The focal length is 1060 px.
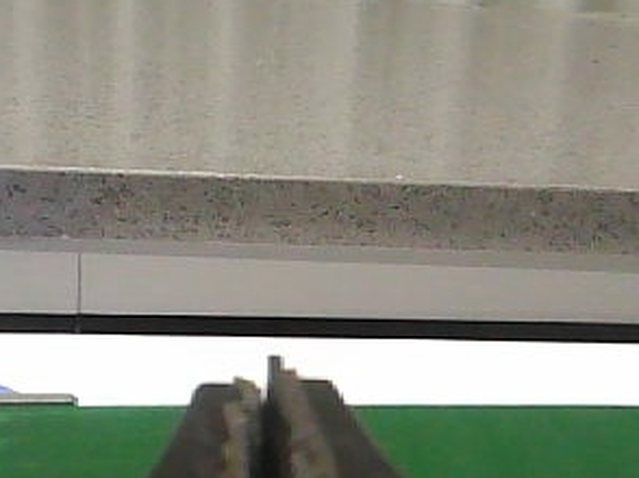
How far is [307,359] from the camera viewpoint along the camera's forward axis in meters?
0.571

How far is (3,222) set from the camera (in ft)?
1.811

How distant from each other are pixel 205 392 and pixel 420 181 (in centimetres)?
46.4

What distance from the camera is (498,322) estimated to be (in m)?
0.626

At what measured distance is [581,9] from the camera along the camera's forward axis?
1.100 meters

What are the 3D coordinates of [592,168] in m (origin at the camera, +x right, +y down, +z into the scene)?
(0.155, -0.040, 0.616)

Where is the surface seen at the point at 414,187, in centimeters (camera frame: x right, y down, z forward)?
(5.0, -2.7, 57.3)

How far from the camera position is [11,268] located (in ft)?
1.870

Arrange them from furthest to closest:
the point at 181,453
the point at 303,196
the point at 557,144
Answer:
the point at 557,144 → the point at 303,196 → the point at 181,453

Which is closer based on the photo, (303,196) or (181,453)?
(181,453)

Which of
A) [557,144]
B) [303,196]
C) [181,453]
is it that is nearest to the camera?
[181,453]

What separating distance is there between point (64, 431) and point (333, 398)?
27.3 cm

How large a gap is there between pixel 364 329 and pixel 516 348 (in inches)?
3.35

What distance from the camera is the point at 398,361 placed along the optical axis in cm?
57.5

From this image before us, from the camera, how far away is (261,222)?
571 mm

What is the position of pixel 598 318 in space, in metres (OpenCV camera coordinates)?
(0.162, 0.046, 0.636)

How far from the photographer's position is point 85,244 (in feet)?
1.853

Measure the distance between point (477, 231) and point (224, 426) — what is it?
1.618 ft

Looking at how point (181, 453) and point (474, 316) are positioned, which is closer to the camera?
point (181, 453)

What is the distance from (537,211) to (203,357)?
0.200 meters

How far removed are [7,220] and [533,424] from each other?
0.296 m

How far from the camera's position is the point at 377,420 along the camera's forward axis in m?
0.394

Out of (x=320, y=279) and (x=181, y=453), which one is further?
(x=320, y=279)
